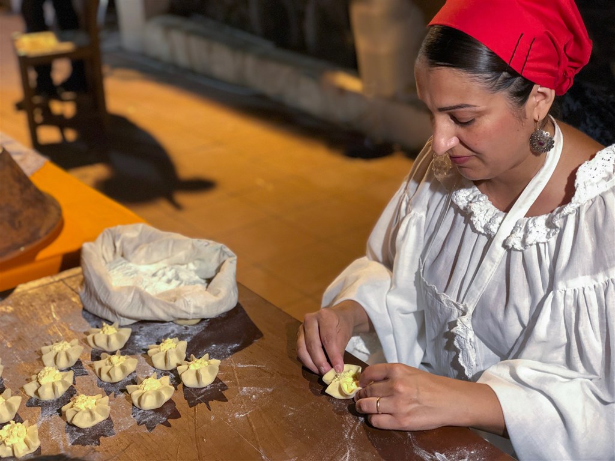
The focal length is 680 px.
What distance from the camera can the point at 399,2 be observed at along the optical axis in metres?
4.62

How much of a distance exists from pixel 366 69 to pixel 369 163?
0.72m

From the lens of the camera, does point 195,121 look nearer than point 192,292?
No

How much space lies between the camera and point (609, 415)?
1.28 meters

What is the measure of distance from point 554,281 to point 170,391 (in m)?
0.78

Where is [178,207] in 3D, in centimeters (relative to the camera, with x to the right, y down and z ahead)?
(-86, -15, 456)

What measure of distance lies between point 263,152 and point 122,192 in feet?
3.81

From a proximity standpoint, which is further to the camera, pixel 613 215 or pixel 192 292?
pixel 192 292

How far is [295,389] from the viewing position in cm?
134

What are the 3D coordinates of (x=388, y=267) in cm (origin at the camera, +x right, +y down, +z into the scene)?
(21, 10, 178)

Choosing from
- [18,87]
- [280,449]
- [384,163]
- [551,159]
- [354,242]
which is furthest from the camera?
[18,87]

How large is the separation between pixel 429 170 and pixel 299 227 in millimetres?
2573

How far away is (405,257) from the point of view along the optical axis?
1656mm

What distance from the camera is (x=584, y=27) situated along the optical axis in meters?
1.27

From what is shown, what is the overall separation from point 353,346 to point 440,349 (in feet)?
0.92

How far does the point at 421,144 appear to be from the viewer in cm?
498

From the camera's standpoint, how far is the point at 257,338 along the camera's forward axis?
59.3 inches

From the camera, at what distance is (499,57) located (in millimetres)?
1247

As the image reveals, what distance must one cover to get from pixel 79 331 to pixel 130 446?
1.42ft

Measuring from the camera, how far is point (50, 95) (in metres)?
6.01

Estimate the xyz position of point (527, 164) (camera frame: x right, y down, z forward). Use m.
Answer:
(0.46, -0.14, 1.42)

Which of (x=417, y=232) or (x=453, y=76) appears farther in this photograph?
(x=417, y=232)

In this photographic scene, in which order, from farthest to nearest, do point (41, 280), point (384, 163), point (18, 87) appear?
point (18, 87) > point (384, 163) > point (41, 280)
